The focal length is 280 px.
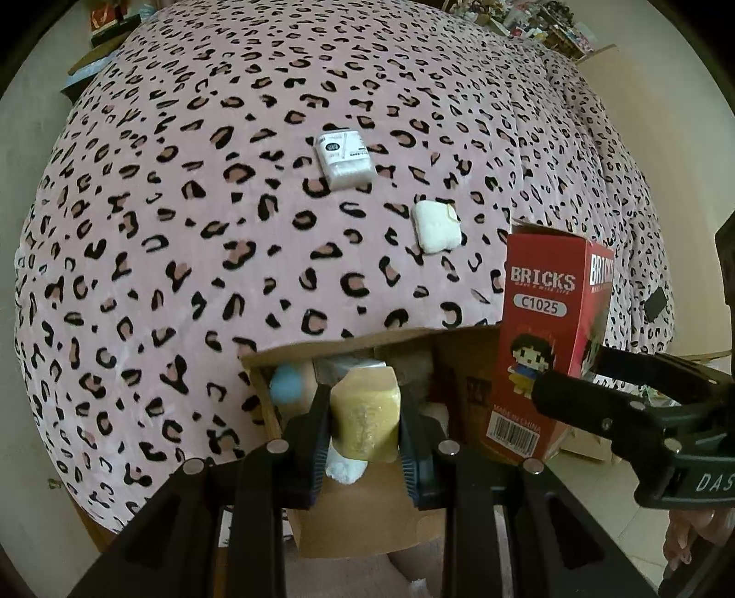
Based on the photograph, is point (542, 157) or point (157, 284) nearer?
point (157, 284)

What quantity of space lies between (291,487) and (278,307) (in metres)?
0.267

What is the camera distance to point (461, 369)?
295 mm

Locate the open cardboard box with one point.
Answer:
(340,343)

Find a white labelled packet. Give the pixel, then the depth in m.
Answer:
[346,159], 0.323 m

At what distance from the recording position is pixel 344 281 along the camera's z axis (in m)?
0.340

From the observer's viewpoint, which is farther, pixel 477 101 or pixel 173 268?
pixel 477 101

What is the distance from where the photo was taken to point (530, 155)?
0.493 m

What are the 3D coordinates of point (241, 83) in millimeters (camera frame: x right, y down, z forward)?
(-203, -377, 317)

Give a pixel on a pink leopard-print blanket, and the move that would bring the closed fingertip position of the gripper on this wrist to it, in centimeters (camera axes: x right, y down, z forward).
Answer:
(184, 207), offset (-23.1, -16.7, 15.9)

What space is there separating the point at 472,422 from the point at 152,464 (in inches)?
16.05

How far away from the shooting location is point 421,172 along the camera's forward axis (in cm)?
39.2

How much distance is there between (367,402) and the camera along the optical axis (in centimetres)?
9.6

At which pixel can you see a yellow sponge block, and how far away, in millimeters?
(365, 414), 96 millimeters

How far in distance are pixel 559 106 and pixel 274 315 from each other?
1.081m

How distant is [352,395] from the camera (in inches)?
3.86

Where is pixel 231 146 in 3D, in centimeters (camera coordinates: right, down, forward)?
(-18.5, -22.8, 31.2)

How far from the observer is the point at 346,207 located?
13.82 inches

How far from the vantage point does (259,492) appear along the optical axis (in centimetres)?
5.5

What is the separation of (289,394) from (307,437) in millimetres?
220

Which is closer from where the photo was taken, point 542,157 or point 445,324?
point 445,324

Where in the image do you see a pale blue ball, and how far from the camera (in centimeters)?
[286, 385], 28.6 centimeters
